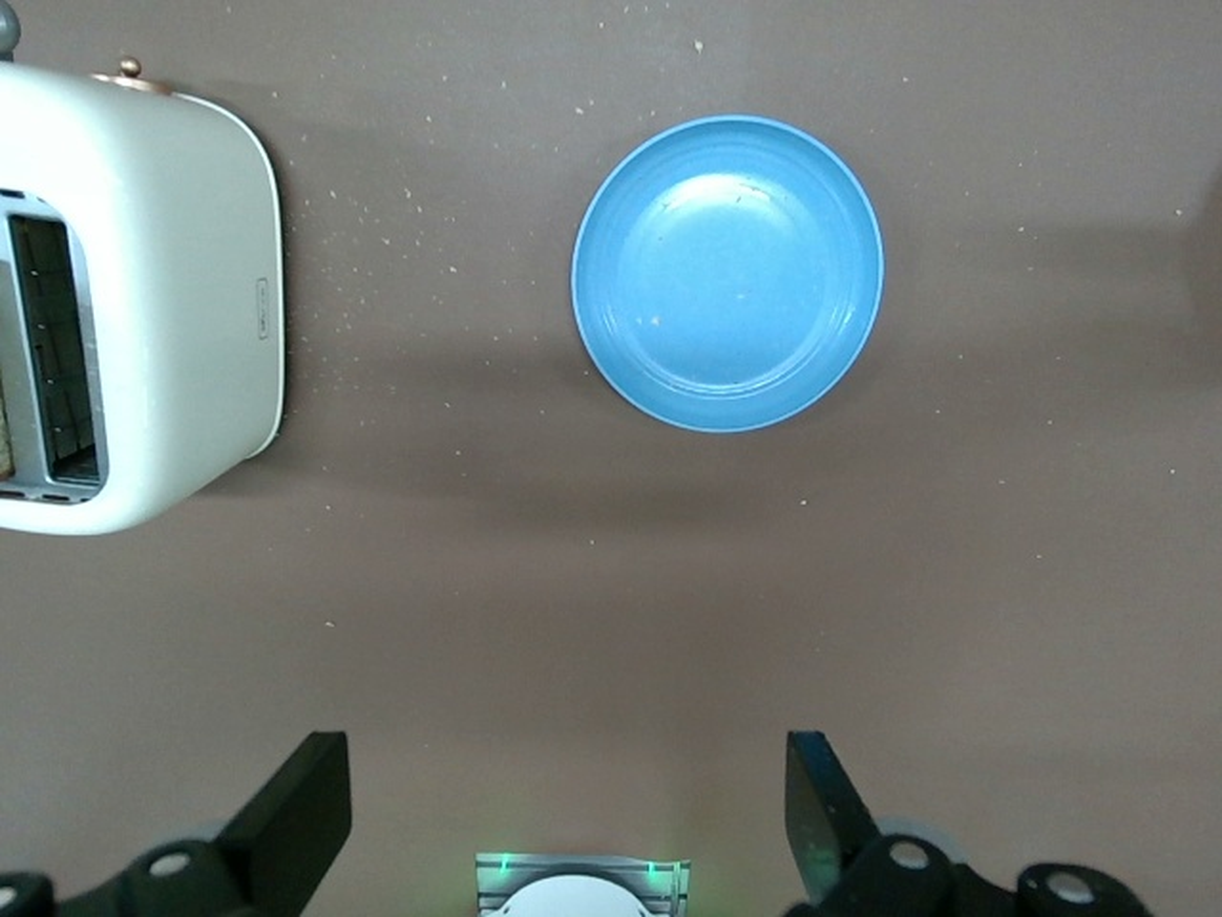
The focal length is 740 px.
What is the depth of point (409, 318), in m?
0.502
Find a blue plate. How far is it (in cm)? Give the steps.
Location: (728, 258)
Opposite edges: (727, 117), (727, 430)
Size in pixels = 430 − 117 = 313 px
Physical size ≈ 19.7 cm
Distance = focal length × physical size ÷ size in pixels = 740 × 19.7 ÷ 313 = 46.6 cm
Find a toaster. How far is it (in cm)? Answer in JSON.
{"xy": [142, 291], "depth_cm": 34.3}
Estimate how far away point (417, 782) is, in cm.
64.2
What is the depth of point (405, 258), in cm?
48.9
